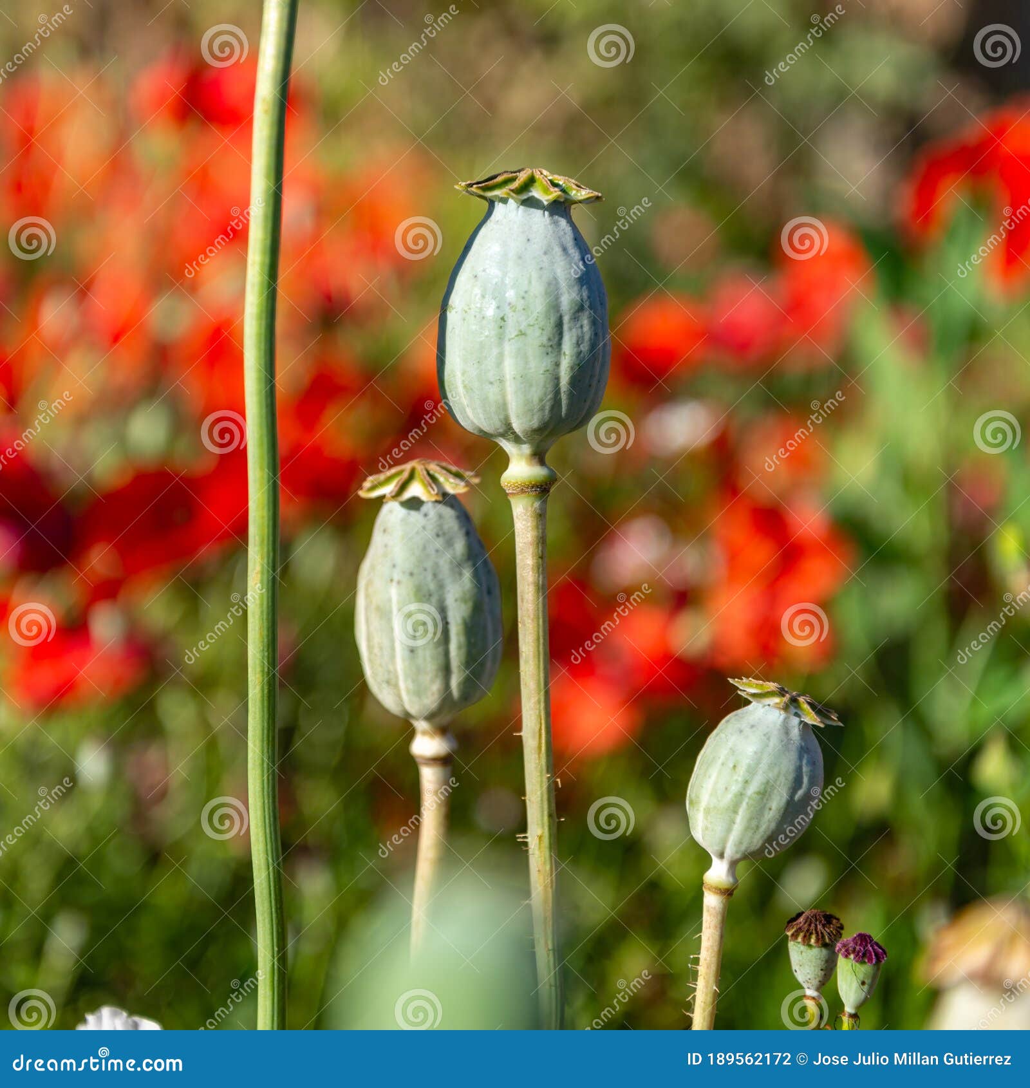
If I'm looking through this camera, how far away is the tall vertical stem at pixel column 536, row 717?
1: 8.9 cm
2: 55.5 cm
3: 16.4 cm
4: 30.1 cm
4
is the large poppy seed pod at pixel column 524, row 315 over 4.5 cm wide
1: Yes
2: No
2
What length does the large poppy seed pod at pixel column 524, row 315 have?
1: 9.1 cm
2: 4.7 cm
2
